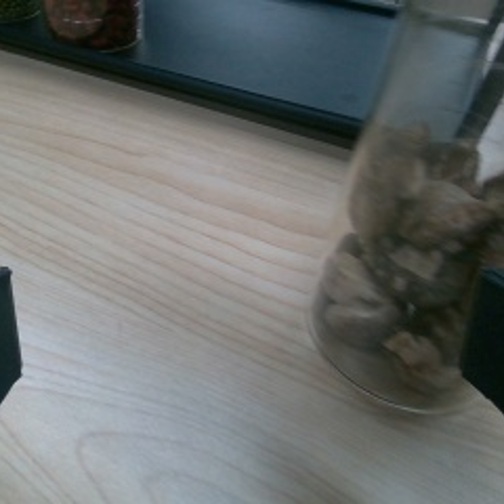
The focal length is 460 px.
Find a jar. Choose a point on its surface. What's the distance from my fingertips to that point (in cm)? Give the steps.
Where the fingertips would meet: pixel (236, 278), depth ≈ 11.2 cm
Jar: pixel (97, 26), depth ≈ 27.7 cm
Forward = object depth - fingertip depth = 27.7 - 11.2 = 16.5 cm
Right of the fingertips ≈ -7.2 cm
Down from the fingertips ≈ -14.4 cm
Total distance = sqrt(forward^2 + right^2 + down^2) = sqrt(16.5^2 + (-7.2)^2 + (-14.4)^2) = 23.1 cm
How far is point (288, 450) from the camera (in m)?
0.125
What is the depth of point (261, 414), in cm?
13.2
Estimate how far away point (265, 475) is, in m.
0.120
